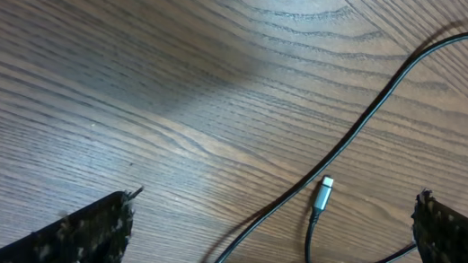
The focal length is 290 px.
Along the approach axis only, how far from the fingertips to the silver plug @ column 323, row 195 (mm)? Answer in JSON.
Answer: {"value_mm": 121}
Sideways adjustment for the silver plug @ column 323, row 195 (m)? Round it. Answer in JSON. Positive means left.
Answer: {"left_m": -0.04}
